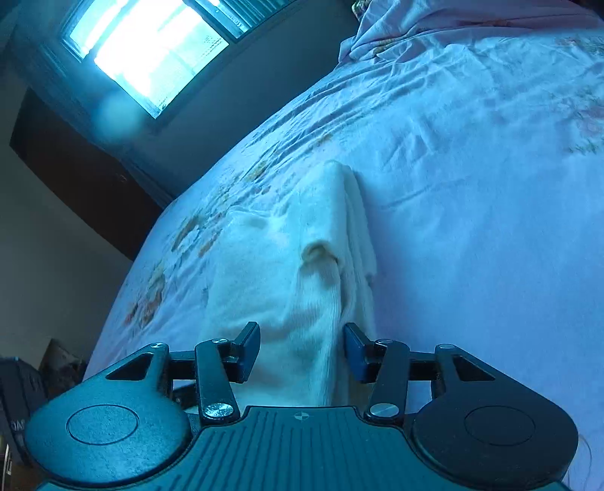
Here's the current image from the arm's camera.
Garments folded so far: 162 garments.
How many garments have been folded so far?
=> So far, 162 garments have been folded.
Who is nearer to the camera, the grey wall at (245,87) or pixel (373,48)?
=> pixel (373,48)
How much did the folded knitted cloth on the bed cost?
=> Can't tell from the photo.
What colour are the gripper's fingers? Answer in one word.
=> Black
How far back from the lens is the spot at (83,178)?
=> 1.87 metres
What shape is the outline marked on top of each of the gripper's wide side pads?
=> The outline is round, like a circle.
